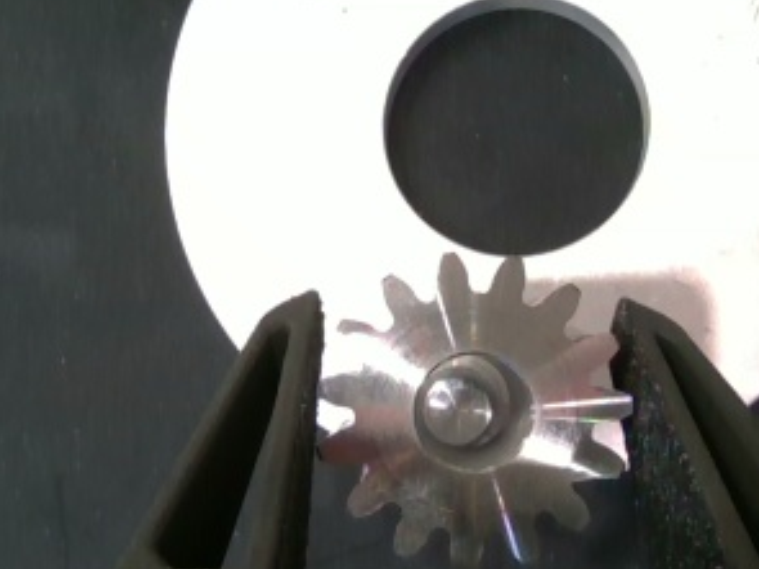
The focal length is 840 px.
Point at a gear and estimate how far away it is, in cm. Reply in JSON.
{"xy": [479, 405], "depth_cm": 11.3}
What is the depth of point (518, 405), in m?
0.113
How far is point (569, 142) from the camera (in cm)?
16.5
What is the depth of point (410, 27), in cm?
16.1
